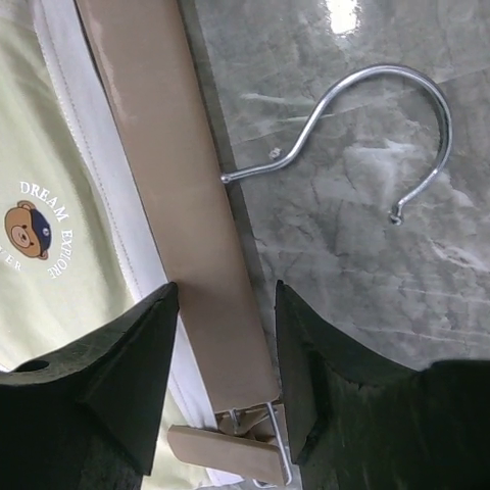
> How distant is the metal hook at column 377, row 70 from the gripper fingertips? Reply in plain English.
From the fingertips, the distance to the metal hook at column 377, row 70 comes to 3.6 in.
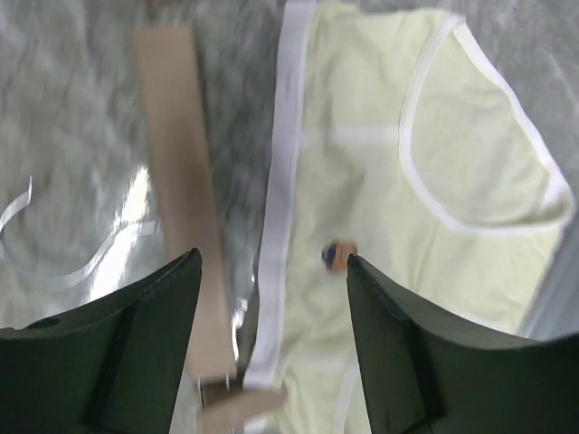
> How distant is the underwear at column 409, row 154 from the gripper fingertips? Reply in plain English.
From the fingertips, the distance to the underwear at column 409, row 154 comes to 4.9 in.
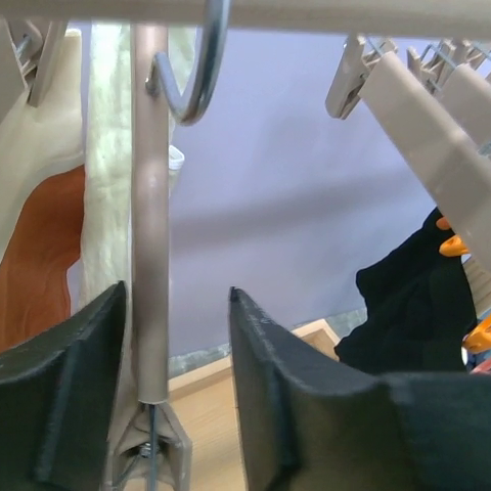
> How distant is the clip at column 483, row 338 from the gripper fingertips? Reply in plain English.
From the fingertips, the distance to the clip at column 483, row 338 comes to 12.2 in.
